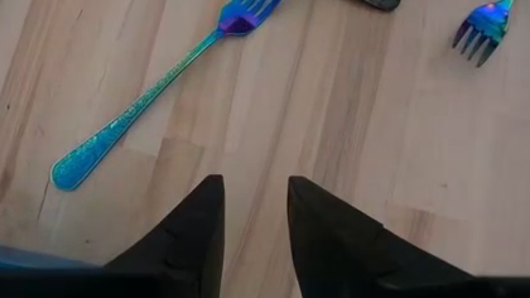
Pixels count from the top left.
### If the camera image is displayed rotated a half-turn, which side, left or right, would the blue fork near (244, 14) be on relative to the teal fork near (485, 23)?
right

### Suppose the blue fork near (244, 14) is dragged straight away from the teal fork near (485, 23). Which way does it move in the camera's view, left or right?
left

